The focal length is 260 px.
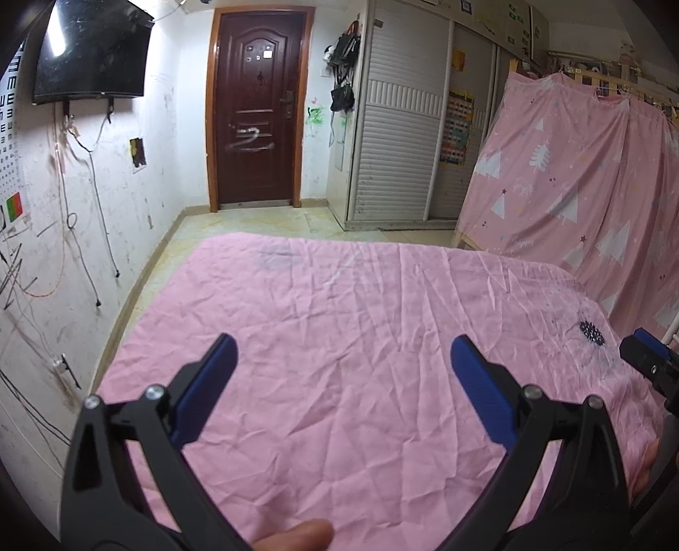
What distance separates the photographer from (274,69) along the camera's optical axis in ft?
5.80

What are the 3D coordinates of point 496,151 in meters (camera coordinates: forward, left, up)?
(1.362, -0.988, 0.756)

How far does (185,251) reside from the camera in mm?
1670

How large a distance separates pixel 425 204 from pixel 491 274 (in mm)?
2070

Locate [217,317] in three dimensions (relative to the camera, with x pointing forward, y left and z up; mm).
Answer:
(202, 107, -42)

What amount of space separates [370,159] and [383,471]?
1.99 metres

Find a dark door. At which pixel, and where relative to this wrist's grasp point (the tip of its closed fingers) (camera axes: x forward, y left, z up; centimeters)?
(257, 119), offset (186.8, 77.9, 137.7)

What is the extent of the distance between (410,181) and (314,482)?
219.5 centimetres

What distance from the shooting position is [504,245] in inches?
53.85

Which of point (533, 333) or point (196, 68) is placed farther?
point (196, 68)

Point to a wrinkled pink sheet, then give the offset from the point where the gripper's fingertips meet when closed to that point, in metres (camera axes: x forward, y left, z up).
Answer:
(340, 339), offset (0.069, 0.003, -0.021)

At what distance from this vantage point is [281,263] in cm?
28.0

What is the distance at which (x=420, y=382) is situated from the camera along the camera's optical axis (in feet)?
0.56

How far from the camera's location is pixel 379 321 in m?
0.22

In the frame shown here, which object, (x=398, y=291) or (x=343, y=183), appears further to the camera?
(x=343, y=183)

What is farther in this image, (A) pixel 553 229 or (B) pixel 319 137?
(B) pixel 319 137

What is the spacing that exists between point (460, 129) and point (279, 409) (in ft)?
8.12

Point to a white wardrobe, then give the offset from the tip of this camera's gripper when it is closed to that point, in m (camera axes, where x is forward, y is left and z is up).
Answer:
(403, 127), offset (1.645, -0.463, 1.114)

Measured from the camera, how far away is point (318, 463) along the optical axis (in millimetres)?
114

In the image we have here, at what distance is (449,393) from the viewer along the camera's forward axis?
16.1cm
